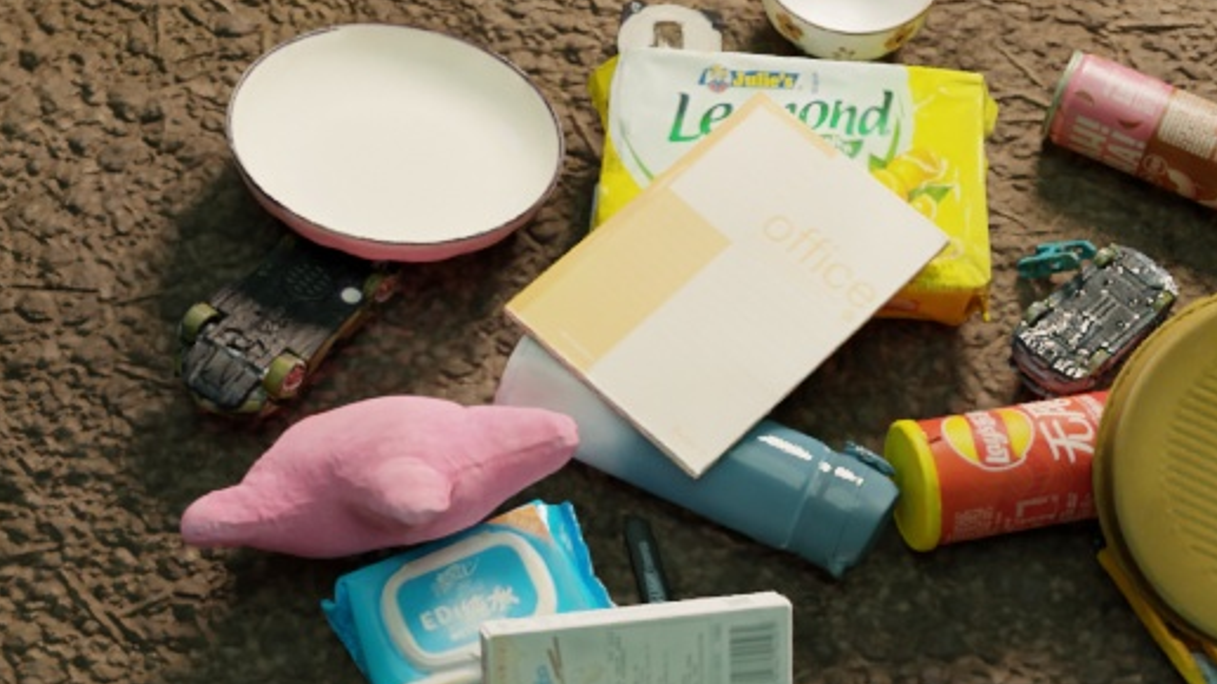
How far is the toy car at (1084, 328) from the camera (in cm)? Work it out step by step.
Opposite edges: (1021, 316), (1168, 316)
Physical size parallel to the image plane ≈ 8.4 cm
Apparent size = 1168 - 1021 = 147 px
Focal length ≈ 2160 px
Distance from the camera = focal length * physical size / apparent size = 2160 * 8.4 / 147 = 123.4 cm
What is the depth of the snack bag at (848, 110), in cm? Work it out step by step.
Opposite edges: (599, 171), (986, 197)
Physical size parallel to the image plane ≈ 22.4 cm
Apparent size = sqrt((986 - 599)^2 + (197 - 171)^2) = 388 px
Distance from the camera = focal length * physical size / apparent size = 2160 * 22.4 / 388 = 124.7 cm
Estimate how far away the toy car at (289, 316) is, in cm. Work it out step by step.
Opposite edges: (206, 412), (360, 259)
Physical size parallel to the image plane ≈ 12.1 cm
Apparent size = sqrt((360 - 206)^2 + (412 - 259)^2) = 217 px
Distance from the camera = focal length * physical size / apparent size = 2160 * 12.1 / 217 = 120.4 cm
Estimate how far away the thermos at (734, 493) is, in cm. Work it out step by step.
Opposite edges: (507, 358), (882, 526)
Physical size parallel to the image plane ≈ 22.2 cm
Apparent size = sqrt((882 - 507)^2 + (526 - 358)^2) = 411 px
Distance from the camera = focal length * physical size / apparent size = 2160 * 22.2 / 411 = 116.7 cm
